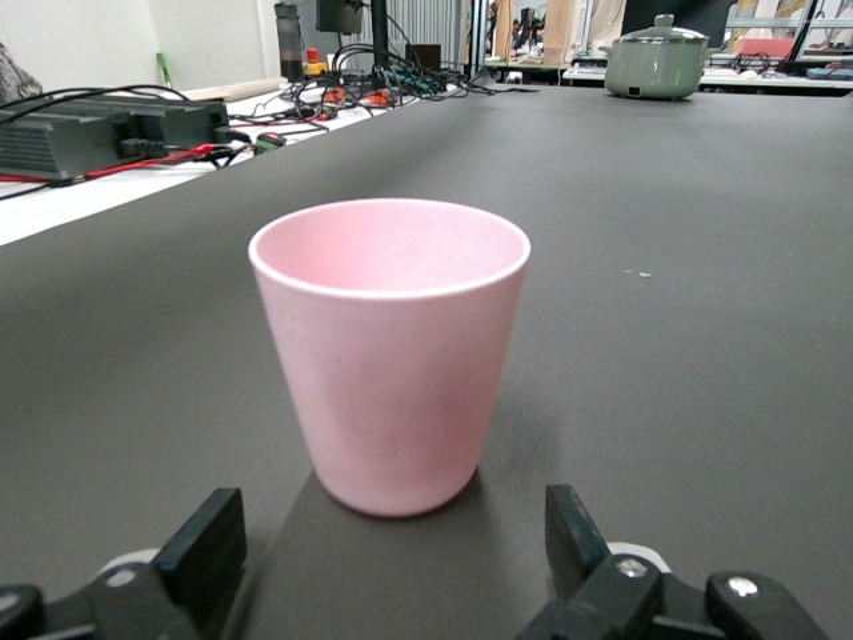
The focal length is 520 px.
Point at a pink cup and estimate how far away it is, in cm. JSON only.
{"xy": [389, 296], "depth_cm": 11.0}
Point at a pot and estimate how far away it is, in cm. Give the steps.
Location: (656, 60)
Edge pixels: (608, 54), (705, 58)
Size in the image = √((705 − 608)² + (58 − 54)²) = 97 px
Physical size ≈ 23.9 cm
Depth = focal length × physical size ÷ size in the image = 520 × 23.9 ÷ 97 = 128.1 cm
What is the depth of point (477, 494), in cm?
16.9
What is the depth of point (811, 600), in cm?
13.7
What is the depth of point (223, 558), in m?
0.13
